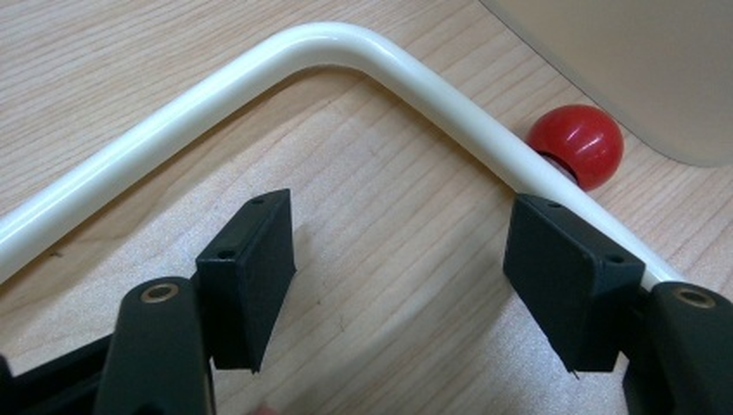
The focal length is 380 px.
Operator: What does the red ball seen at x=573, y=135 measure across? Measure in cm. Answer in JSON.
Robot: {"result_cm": 2.3}
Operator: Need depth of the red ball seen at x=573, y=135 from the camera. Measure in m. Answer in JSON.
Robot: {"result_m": 0.100}
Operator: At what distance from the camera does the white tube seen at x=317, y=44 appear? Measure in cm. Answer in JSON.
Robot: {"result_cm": 11.1}
